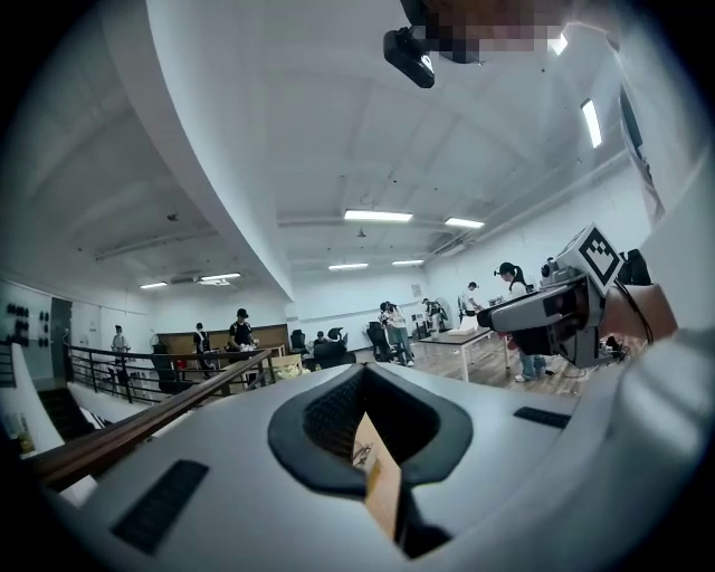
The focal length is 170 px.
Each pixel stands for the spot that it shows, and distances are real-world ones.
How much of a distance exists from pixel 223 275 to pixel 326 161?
4.41 m

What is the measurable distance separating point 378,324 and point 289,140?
11.951 feet

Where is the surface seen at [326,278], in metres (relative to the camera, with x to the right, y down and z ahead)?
(-1.240, -0.177, 6.604)

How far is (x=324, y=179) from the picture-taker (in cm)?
283.9

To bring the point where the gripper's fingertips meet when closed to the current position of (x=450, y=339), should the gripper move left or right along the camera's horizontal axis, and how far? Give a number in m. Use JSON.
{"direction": "right", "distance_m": 1.352}

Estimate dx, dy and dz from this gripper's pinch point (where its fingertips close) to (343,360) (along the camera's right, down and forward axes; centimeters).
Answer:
(-17.5, 83.2, 172.1)

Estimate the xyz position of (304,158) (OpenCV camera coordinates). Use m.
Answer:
(-0.865, -2.023, 2.296)

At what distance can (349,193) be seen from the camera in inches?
131.77

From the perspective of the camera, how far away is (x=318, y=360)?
187.7 cm

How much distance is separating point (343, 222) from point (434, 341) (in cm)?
325.0

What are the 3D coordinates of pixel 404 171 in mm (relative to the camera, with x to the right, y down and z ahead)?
(922, -2203, 2912)

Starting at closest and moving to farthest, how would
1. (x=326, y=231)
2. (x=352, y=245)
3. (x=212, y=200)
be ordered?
(x=212, y=200) → (x=326, y=231) → (x=352, y=245)

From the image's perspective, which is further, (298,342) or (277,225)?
(298,342)

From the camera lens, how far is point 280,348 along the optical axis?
5357mm

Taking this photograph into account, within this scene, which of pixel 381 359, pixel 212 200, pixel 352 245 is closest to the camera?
pixel 212 200

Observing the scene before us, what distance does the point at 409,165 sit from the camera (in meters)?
2.78

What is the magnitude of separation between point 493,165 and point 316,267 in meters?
6.24

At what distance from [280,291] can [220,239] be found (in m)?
2.06

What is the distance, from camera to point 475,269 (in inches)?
209.83

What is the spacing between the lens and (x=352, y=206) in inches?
147.89

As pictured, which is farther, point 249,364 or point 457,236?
point 457,236

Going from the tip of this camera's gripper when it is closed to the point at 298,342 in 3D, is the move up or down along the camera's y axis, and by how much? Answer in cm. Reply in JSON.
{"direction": "down", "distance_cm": 203.7}

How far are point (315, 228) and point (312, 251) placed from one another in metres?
1.42

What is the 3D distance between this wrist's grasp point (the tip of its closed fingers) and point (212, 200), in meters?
1.44

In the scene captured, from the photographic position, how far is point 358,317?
6.47m

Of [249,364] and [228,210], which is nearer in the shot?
[228,210]

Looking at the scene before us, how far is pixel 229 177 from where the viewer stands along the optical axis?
105.2cm
